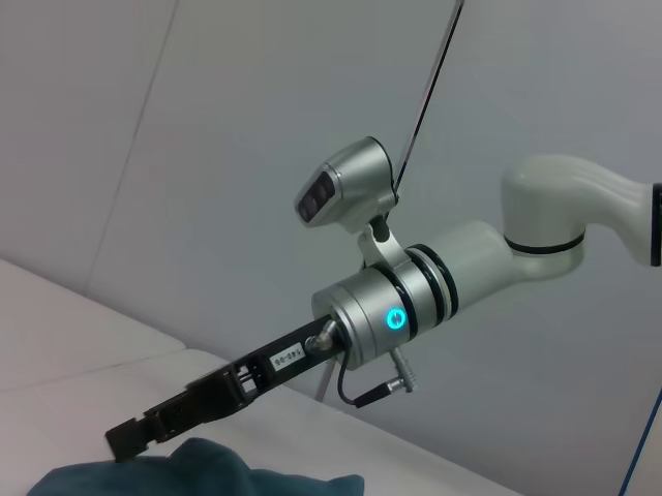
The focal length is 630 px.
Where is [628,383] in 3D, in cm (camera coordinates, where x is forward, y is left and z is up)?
(70.1, -33.5, -14.5)

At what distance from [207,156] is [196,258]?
141 millimetres

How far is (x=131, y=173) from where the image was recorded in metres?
0.896

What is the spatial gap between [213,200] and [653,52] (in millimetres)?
552

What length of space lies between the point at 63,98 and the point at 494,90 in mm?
611

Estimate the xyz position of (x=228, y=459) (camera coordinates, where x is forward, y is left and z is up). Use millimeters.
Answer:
(444, 67, -145)

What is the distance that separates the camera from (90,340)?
2.423 feet

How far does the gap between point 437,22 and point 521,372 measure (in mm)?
426

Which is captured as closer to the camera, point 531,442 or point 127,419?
point 127,419

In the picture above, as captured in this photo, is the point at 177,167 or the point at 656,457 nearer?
the point at 656,457

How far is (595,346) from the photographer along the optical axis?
71.0cm

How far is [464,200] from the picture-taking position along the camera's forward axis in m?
0.748

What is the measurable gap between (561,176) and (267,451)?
1.186ft

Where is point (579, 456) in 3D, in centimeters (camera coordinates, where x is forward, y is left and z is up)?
(72.0, -28.9, -23.1)

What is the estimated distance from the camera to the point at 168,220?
34.56 inches

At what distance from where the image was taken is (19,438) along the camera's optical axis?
0.470m

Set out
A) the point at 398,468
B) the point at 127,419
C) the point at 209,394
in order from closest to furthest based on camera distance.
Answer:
the point at 209,394
the point at 127,419
the point at 398,468

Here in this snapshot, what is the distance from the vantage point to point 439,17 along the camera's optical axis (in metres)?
0.757

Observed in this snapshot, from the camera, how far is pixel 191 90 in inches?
34.06

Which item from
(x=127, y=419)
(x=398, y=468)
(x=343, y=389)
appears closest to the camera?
(x=127, y=419)

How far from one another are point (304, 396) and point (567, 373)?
31.7cm

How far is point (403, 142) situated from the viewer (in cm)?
77.0

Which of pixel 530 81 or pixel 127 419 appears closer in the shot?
pixel 127 419
